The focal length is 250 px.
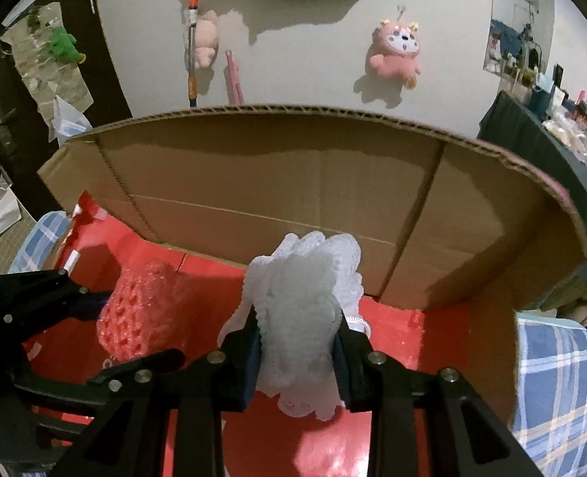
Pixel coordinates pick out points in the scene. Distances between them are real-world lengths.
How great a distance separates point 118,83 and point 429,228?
1607mm

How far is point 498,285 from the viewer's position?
0.350 ft

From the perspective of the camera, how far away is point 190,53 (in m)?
0.707

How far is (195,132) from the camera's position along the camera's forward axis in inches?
4.16

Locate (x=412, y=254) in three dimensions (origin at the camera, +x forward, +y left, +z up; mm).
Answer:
(124, -65, -9)

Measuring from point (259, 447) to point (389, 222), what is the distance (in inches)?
6.35

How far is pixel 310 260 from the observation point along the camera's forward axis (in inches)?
4.44

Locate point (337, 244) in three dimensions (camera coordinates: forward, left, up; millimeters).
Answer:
(122, -22, -3)

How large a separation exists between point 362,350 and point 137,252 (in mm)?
233

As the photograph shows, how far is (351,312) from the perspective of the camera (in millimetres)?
99

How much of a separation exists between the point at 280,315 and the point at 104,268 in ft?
0.667

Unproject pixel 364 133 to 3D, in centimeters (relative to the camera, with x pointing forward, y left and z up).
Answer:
(8.3, -2.6, 3.9)

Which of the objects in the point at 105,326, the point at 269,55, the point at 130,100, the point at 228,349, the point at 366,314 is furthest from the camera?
the point at 130,100

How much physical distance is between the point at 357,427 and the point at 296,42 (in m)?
1.030

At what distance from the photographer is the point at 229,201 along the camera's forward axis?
140 millimetres

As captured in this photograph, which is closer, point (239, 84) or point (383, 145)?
point (383, 145)

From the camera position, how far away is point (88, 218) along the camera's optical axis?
18.9cm

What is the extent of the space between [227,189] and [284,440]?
162 millimetres

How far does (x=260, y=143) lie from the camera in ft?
0.334

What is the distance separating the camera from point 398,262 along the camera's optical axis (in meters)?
0.133

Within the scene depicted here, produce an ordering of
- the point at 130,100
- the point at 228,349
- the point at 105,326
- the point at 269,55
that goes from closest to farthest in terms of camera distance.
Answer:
the point at 228,349, the point at 105,326, the point at 269,55, the point at 130,100

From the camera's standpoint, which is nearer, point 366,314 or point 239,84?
point 366,314
